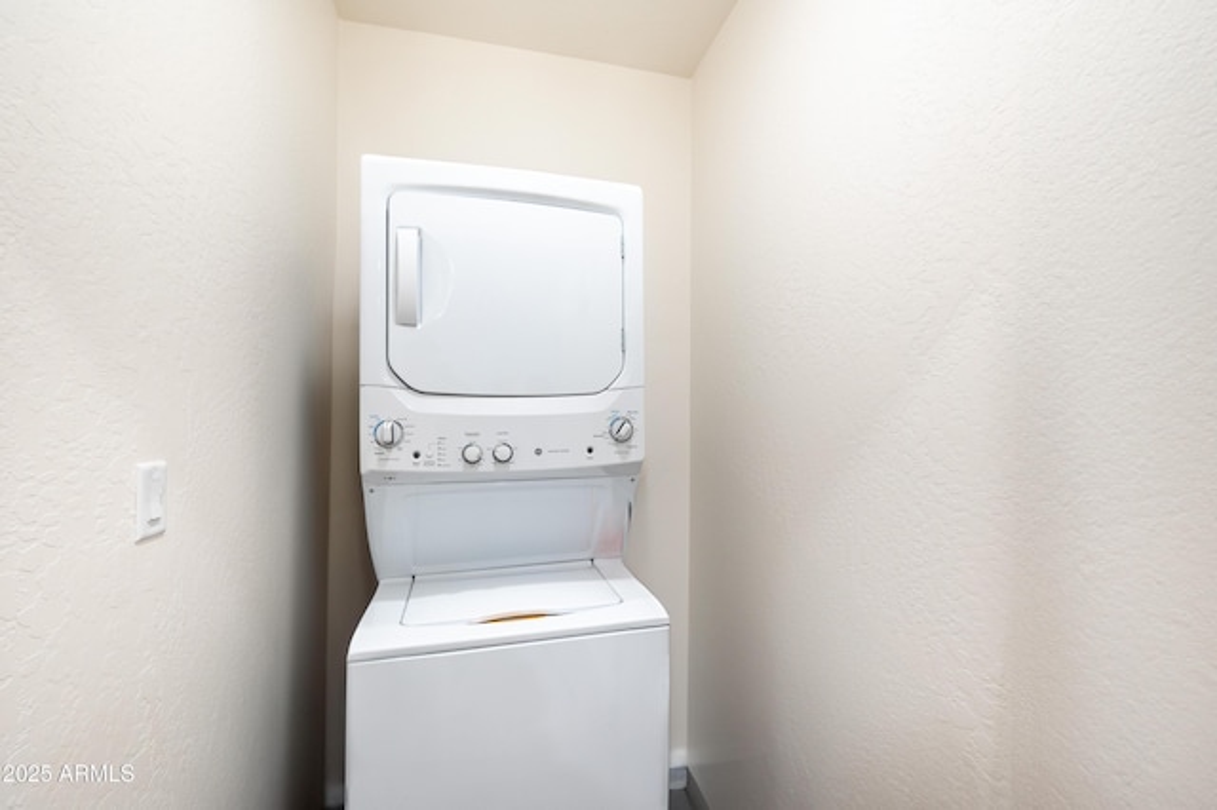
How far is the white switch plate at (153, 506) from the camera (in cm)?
73.7
